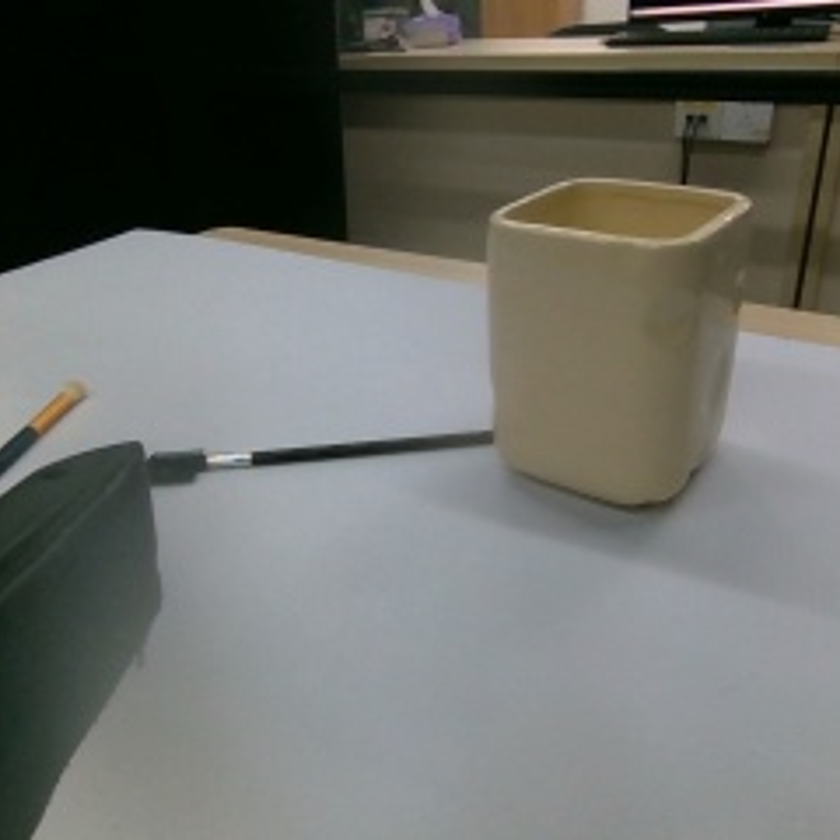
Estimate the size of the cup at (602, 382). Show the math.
Physical size ~ 13.6 cm
Endpoints: (591, 499), (623, 178)
Size in pixels = sqrt((623 - 591)**2 + (499 - 178)**2) = 323 px
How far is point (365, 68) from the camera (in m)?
1.350
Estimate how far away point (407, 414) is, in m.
0.383
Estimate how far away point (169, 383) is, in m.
0.429
